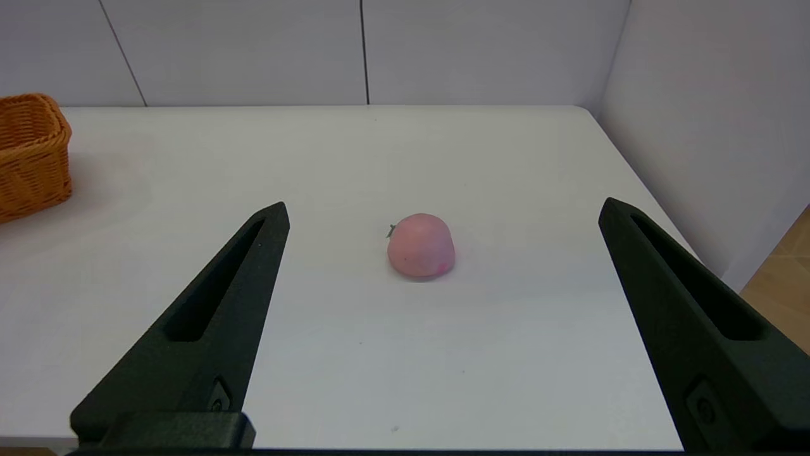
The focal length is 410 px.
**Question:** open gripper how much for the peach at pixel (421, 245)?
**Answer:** 0.058 m.

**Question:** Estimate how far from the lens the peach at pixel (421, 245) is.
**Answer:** 0.345 m.

